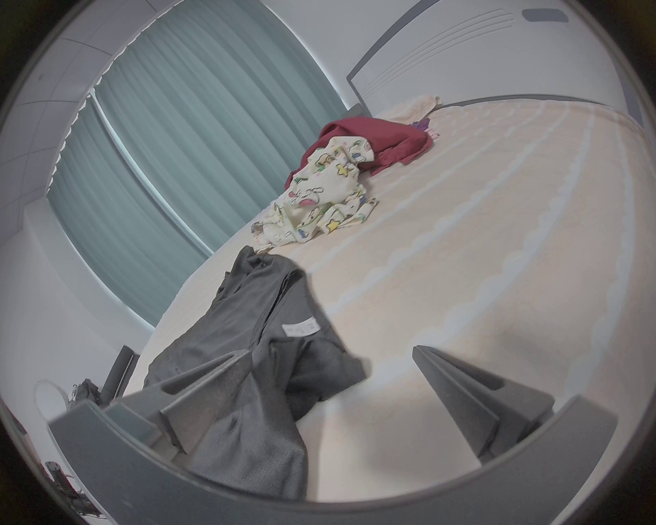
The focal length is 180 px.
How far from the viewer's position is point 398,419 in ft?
0.238

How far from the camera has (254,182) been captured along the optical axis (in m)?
1.371

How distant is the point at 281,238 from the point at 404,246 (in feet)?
0.758

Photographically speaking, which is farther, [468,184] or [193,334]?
[193,334]

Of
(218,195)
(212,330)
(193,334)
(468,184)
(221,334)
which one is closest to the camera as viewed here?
(468,184)

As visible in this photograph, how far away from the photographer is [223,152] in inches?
46.43

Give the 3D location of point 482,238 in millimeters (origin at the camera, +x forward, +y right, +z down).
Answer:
(116, 126, -20)

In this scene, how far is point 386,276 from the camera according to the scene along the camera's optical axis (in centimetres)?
15.2

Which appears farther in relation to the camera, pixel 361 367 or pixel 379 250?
pixel 379 250

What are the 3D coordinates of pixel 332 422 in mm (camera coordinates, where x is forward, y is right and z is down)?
(89, 3, 101)

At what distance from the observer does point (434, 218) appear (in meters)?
0.166

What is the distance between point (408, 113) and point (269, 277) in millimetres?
830

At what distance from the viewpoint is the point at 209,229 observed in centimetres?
144.2

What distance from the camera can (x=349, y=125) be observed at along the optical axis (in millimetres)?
336

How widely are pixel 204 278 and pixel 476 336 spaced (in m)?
0.948

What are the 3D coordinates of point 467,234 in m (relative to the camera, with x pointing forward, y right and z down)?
(0.127, 0.120, -0.024)

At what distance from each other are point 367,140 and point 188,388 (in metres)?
0.458

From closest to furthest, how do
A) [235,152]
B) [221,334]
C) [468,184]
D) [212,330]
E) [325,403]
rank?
1. [325,403]
2. [468,184]
3. [221,334]
4. [212,330]
5. [235,152]

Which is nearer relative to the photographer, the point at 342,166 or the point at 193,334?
the point at 342,166

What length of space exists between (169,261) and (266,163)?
1.401m

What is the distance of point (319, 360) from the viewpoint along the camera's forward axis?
0.117 metres

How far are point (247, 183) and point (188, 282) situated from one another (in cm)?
92.1

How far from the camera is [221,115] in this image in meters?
1.027
